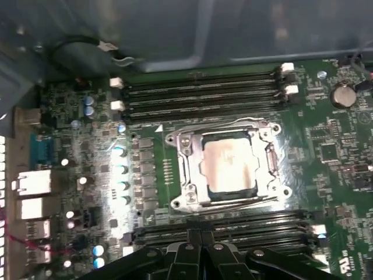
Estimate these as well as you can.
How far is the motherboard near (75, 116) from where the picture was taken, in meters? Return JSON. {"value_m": 0.207}
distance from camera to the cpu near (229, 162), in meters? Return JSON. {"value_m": 0.196}
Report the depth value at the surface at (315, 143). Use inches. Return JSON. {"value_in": 8.2}
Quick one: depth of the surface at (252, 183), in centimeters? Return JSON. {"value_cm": 19.4}
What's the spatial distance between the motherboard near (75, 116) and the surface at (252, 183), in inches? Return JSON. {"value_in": 6.5}
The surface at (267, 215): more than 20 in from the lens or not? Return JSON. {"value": false}
